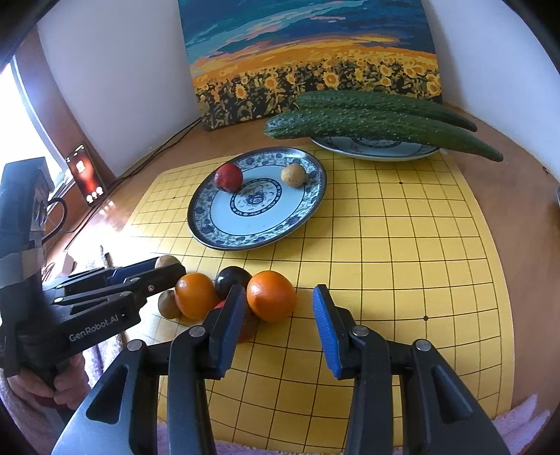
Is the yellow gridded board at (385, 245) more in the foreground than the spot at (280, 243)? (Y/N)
Y

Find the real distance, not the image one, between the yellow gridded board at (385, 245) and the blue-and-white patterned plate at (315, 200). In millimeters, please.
roughly 72mm

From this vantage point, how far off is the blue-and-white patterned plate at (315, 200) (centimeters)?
About 18.6cm from the camera.

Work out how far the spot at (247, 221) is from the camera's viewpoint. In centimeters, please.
The camera is 20.1cm from the spot at (247, 221).

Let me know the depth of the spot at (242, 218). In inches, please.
About 8.1in.

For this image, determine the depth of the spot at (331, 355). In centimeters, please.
7.2cm from the camera.

